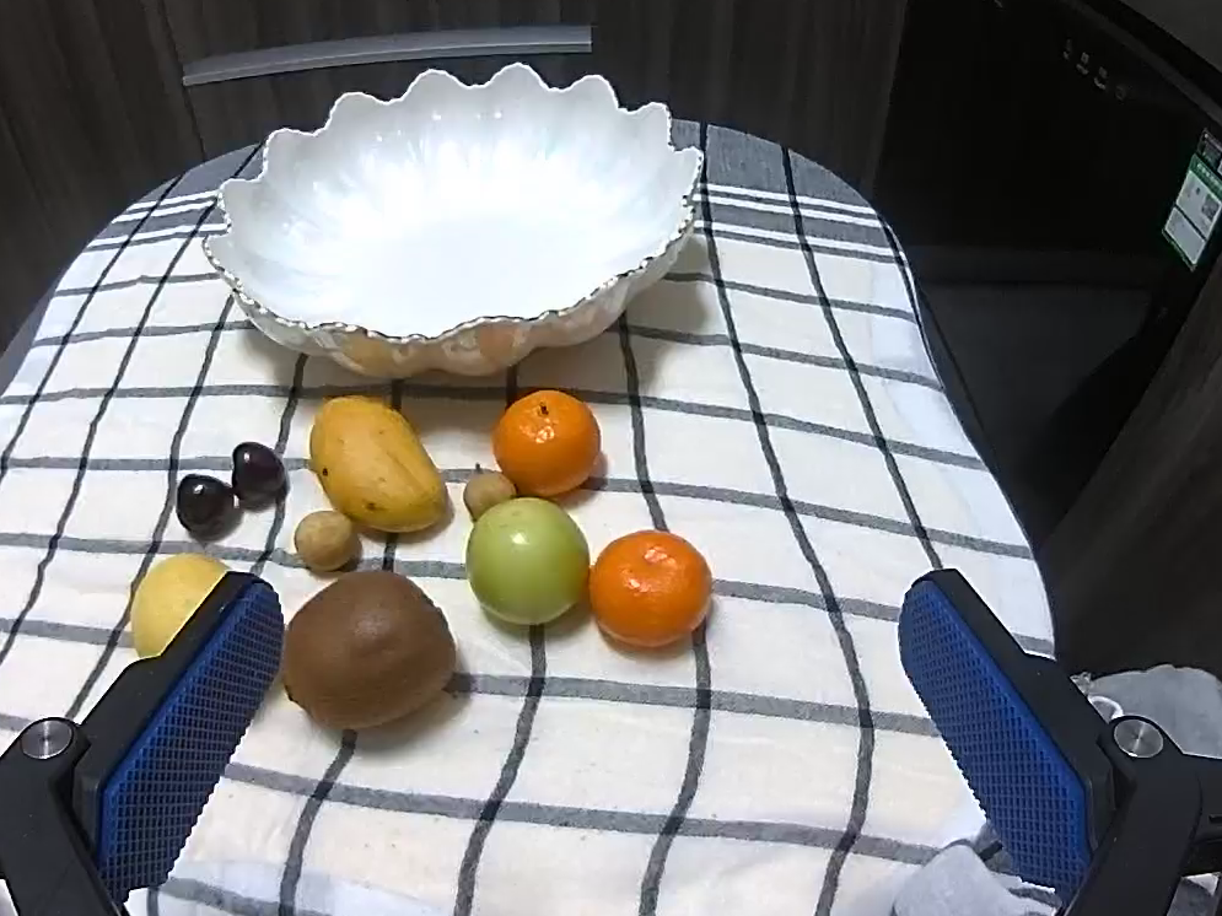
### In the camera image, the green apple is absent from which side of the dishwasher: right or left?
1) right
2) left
1

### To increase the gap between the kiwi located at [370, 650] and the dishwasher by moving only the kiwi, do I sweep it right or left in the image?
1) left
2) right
1

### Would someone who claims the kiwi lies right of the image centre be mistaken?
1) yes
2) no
1

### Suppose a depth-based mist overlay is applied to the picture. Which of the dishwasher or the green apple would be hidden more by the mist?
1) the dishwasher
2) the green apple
1

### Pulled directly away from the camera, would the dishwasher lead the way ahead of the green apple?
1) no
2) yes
2

